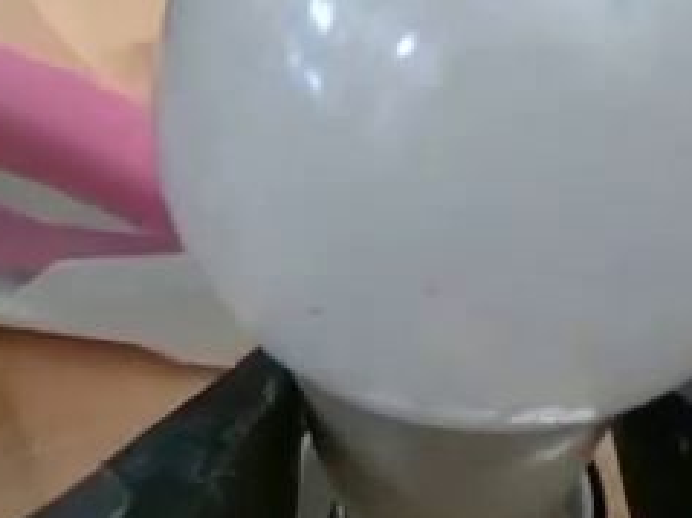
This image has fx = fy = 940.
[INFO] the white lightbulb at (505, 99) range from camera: 0.055 metres
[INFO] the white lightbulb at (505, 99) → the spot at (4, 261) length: 0.189 metres
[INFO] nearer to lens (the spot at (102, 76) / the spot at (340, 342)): the spot at (340, 342)
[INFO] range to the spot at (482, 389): 0.062 metres
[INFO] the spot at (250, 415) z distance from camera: 0.085 metres
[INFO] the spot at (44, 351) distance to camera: 0.234 metres
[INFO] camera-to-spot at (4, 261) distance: 0.221 metres
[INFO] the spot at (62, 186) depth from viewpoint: 0.203 metres
